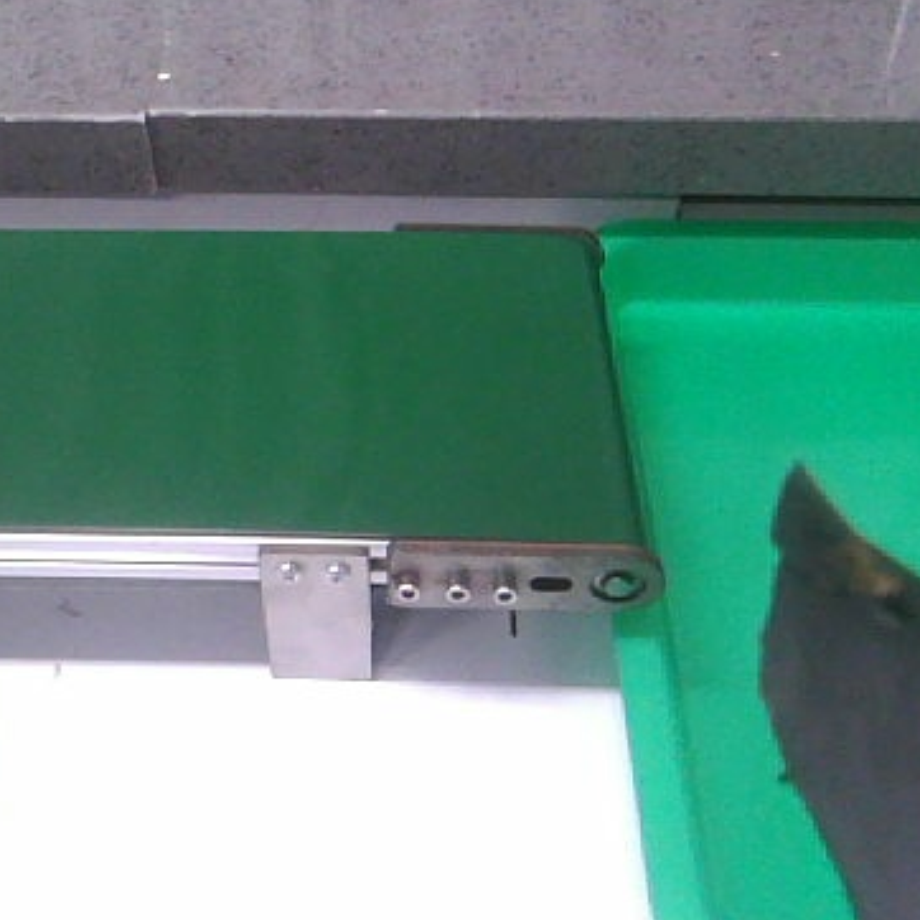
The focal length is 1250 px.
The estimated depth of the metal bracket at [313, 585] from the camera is 38.5 cm.
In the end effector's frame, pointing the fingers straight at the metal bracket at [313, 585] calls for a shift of 1.0 cm to the left and 15.1 cm down.
